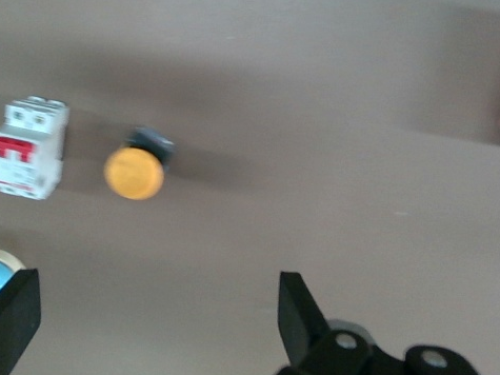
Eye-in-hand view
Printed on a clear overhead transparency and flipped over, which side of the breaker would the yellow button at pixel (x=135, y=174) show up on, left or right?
left
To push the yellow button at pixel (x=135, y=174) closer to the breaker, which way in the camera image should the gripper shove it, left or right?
left
